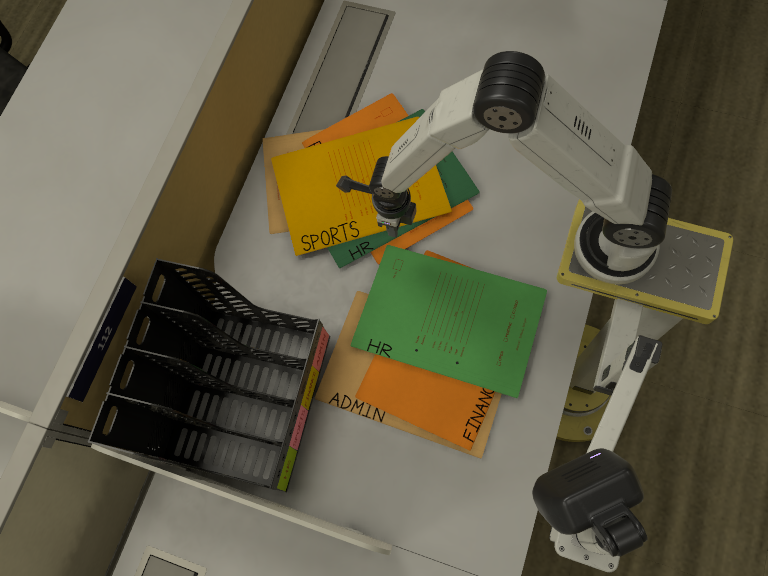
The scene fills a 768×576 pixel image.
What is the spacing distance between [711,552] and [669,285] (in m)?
1.174

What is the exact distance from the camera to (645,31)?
1611 millimetres

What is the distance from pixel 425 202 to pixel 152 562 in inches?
35.81

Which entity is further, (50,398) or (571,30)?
(571,30)

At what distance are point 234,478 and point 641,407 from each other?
1336 mm

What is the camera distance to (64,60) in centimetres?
171.8

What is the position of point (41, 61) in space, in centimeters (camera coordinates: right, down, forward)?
(-86.5, -57.2, 172.3)

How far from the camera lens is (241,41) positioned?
4.595 feet

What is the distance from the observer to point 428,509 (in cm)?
130.1

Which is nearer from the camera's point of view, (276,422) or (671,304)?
(671,304)

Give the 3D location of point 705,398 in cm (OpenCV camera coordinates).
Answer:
(96.9, 33.3, 205.6)

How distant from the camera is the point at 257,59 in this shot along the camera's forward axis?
4.901ft

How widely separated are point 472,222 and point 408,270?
0.180 metres

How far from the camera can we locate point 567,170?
894mm

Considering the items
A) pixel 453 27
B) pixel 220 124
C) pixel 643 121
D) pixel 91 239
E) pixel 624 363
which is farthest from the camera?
pixel 643 121

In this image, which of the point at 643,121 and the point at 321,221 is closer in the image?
the point at 321,221

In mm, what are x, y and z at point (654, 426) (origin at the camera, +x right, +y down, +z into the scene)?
(809, 414, 2040)

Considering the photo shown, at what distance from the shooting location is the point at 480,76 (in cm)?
86.0

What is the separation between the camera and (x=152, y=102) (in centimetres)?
165.6

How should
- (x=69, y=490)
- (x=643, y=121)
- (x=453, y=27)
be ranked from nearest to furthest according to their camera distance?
(x=69, y=490) < (x=453, y=27) < (x=643, y=121)

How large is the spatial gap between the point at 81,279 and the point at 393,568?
0.911m

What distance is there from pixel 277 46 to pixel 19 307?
82.3 centimetres

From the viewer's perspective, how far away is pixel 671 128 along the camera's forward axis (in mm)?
2357
